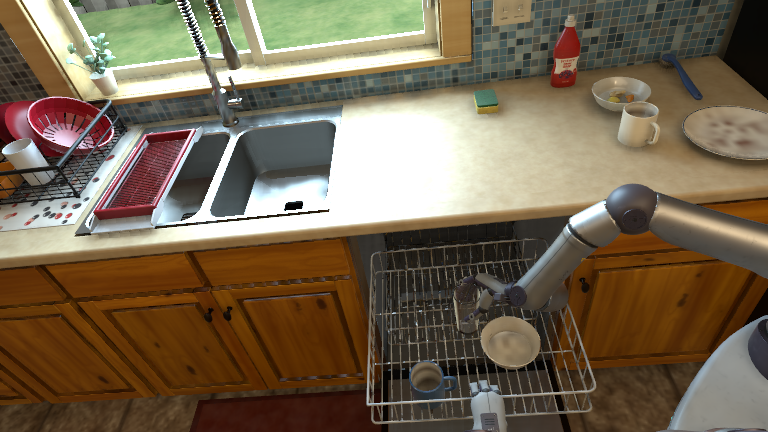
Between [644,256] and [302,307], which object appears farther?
[302,307]

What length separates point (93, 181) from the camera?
1.518 metres

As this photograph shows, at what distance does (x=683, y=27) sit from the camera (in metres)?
1.526

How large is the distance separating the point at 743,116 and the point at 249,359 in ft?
5.493

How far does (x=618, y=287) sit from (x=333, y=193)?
87.1cm

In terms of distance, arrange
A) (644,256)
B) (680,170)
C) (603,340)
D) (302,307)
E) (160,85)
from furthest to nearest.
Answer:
(160,85) → (603,340) → (302,307) → (644,256) → (680,170)

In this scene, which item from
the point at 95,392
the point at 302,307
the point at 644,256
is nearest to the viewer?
the point at 644,256

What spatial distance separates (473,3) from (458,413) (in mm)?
1295

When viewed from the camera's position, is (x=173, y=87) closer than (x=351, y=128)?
No

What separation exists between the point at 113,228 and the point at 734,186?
157.5cm

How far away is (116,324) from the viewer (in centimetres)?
156.2

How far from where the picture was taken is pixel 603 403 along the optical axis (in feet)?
5.613

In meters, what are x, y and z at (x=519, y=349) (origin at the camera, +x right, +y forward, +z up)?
(0.356, 1.273, -0.351)

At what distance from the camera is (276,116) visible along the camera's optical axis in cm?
166.6

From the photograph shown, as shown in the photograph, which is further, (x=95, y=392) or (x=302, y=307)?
(x=95, y=392)

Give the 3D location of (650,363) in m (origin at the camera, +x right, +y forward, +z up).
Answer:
(0.933, 1.695, -0.516)

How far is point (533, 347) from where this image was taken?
49.38 inches

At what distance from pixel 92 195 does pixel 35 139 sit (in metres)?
0.320

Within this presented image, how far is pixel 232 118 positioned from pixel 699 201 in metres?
1.390

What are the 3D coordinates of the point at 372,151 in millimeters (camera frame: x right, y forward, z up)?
(-34, 1443, 192)

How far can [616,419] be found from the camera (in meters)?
1.666

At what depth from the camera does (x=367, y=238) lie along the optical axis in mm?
1550

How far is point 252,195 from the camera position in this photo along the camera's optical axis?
1.645 metres
